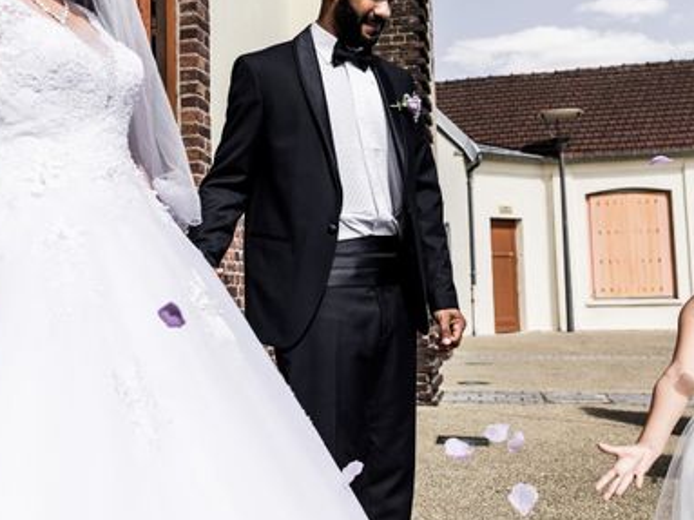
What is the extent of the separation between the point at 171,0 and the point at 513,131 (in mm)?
18458

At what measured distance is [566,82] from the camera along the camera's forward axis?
2452cm

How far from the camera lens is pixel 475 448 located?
6926mm

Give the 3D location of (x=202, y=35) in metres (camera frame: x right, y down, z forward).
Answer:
(-0.86, -1.33, 5.24)

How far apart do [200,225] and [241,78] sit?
53cm

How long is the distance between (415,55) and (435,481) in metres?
4.34

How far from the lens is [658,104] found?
23099 mm

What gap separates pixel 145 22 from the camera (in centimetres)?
501

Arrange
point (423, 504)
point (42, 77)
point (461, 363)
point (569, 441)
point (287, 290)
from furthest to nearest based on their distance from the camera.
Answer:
point (461, 363), point (569, 441), point (423, 504), point (287, 290), point (42, 77)

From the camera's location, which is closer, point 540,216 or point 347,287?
point 347,287

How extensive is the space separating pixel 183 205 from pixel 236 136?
36 cm

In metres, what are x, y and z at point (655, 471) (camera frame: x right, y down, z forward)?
(2.07, 1.43, 6.28)

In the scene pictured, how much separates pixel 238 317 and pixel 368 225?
78 cm

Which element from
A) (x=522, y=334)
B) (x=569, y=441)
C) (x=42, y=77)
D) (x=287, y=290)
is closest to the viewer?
(x=42, y=77)

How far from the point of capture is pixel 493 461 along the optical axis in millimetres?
6571

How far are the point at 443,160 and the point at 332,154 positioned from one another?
17.0m

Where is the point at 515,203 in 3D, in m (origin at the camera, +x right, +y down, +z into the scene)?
(3.95, -1.33, 21.37)

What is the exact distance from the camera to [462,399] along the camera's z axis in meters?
9.67

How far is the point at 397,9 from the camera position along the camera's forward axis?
8707mm

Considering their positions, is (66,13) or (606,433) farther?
(606,433)

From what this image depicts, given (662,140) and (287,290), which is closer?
(287,290)

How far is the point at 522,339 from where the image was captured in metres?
19.2

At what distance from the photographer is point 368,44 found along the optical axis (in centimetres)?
320
